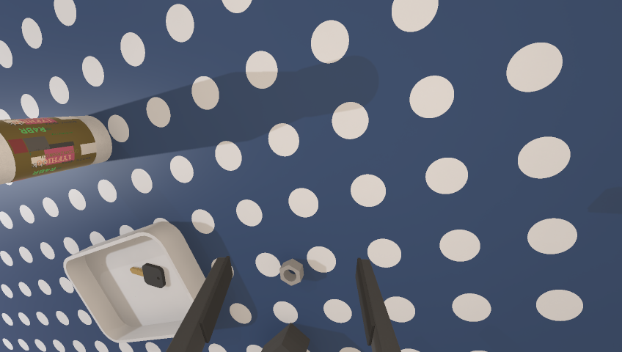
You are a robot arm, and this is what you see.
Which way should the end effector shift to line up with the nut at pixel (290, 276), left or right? Left, as far as I can tell.
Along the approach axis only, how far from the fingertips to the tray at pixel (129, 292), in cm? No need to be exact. The tray at pixel (129, 292) is 11 cm ahead.
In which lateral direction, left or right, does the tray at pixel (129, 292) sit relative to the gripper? Left, I think.
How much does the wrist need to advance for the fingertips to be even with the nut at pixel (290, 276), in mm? Something like 66 mm.
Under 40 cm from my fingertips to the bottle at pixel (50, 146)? Yep
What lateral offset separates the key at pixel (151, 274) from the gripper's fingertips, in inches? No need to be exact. Something like 7 in to the left.
